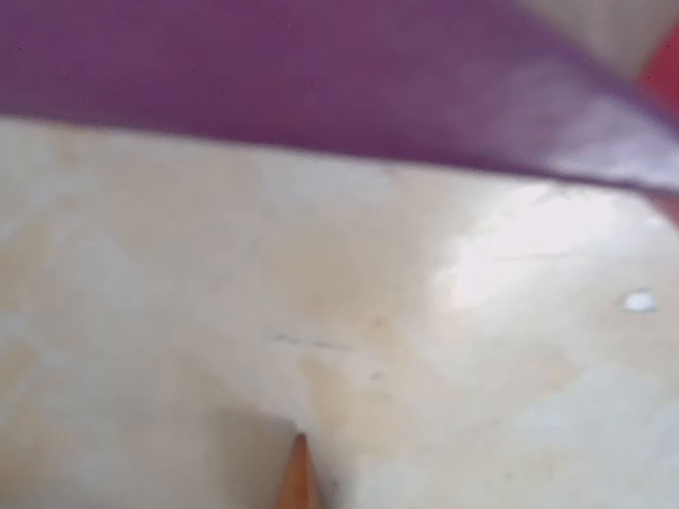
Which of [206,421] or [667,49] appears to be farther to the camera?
[206,421]

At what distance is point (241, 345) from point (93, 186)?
0.028 metres

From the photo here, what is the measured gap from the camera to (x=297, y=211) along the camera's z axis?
7.3 centimetres

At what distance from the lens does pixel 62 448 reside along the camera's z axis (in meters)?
0.089

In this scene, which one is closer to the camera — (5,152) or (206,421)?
(5,152)

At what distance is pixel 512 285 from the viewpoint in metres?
0.082

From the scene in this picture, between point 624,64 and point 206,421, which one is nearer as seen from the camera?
point 624,64

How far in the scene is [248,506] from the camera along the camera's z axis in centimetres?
9.8

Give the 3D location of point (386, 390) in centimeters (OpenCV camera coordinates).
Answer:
(0.6, 1.8, 8.9)

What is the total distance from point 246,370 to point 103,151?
34 mm

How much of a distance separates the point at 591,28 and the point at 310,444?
6.4 cm

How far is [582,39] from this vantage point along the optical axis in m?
0.066

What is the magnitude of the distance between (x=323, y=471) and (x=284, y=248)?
37 mm

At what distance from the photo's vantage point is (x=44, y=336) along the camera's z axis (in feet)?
0.259

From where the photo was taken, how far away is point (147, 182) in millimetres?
70

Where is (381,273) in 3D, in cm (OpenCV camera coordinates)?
(0.5, 0.2, 7.9)

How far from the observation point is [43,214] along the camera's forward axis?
0.070 m

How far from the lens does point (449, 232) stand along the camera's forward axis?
77mm

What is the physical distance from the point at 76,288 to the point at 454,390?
53 mm

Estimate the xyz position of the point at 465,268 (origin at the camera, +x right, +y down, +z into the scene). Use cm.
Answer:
(1.6, 0.2, 8.0)
